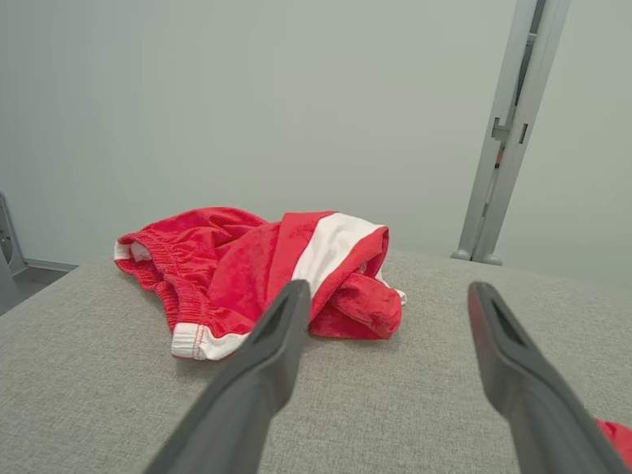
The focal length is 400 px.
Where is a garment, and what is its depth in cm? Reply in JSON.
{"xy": [209, 278], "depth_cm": 32.9}
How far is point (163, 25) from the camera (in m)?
0.66
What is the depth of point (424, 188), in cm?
76.9
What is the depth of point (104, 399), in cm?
24.4
